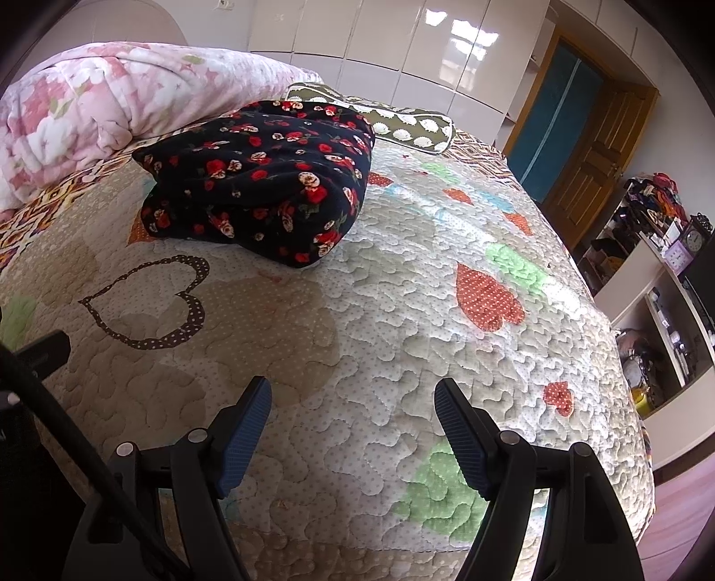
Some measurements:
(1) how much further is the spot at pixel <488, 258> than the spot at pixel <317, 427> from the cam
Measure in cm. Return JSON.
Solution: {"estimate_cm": 17.7}
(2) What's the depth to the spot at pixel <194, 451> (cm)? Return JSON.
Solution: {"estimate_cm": 6.3}
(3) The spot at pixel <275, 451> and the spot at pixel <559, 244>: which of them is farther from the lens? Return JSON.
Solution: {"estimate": "spot at pixel <559, 244>"}
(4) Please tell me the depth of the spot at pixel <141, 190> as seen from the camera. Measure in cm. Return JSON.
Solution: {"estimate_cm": 27.4}
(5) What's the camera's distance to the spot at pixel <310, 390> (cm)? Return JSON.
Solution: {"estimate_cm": 17.0}
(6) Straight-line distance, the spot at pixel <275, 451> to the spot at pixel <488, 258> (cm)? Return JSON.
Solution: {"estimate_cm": 33.3}
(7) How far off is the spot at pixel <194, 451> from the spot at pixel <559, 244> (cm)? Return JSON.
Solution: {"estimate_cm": 67.1}
